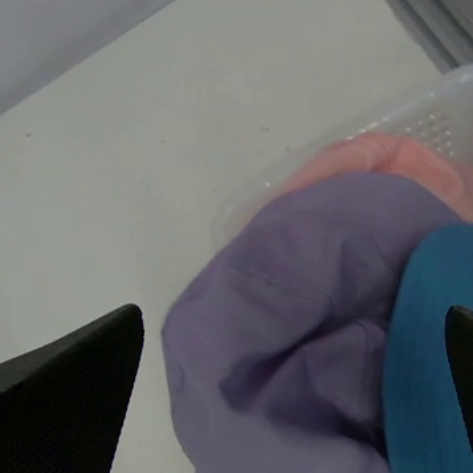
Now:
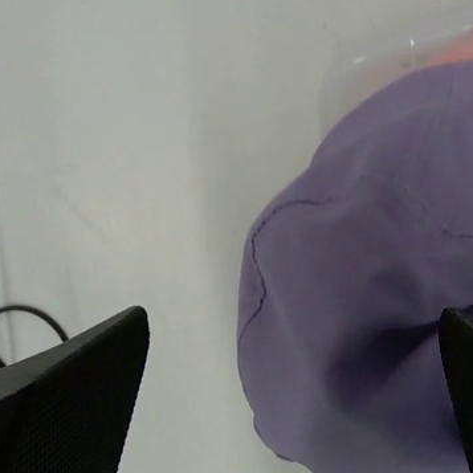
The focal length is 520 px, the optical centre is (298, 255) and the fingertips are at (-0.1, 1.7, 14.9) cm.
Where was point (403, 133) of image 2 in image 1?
[248, 239]
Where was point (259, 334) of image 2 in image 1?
[183, 402]
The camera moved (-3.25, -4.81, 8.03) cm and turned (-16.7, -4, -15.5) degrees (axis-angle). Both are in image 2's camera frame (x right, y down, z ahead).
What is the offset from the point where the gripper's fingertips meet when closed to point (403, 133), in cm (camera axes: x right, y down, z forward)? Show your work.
In image 1: (248, 239)
Lens distortion: small
Corrected for the turn = (248, 239) rotated by (16.7, 4, 15.5) degrees = (310, 75)
Shift in x = 310 - 403 = -93 px
Pixels from centre = 310 - 298 = 12 px
Depth = (focal length · move right - pixels from centre · move ahead) / shift = (520 · (-3.25) - 12 · 8.03) / (-93) = (-1690 - 96.36) / (-93) = -1786.36 / (-93) = 19.2 cm
Right of the camera = (x - centre x) · depth / focal length = (403 - 298) · 19.2 / 520 = 3.9 cm
Down from the camera = (y - centre y) · depth / focal length = (133 - 255) · 19.2 / 520 = -4.5 cm
From the fingertips = (right, down, depth) - fingertips = (3.9, -4.5, 19.2) - (-0.1, 1.7, 14.9) = (4.0, -6.2, 4.3) cm
If I closed now, would that point be between the fingertips? no
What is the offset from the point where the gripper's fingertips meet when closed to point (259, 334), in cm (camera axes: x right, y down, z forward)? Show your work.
In image 1: (183, 402)
Lens distortion: small
Corrected for the turn = (183, 402) rotated by (16.7, 4, 15.5) degrees = (210, 218)
Shift in y = 218 - 334 = -116 px
Pixels from centre = 218 - 255 = -37 px
Depth = (focal length · move down - pixels from centre · move ahead) / shift = (520 · (-4.81) - (-37) · 8.03) / (-116) = (-2501.2 - (-297.11)) / (-116) = -2204.09 / (-116) = 19.0 cm
Right of the camera = (x - centre x) · depth / focal length = (259 - 298) · 19.0 / 520 = -1.4 cm
Down from the camera = (y - centre y) · depth / focal length = (334 - 255) · 19.0 / 520 = 2.9 cm
From the fingertips = (right, down, depth) - fingertips = (-1.4, 2.9, 19.0) - (-0.1, 1.7, 14.9) = (-1.3, 1.2, 4.1) cm
If I closed now, would that point be between the fingertips? no
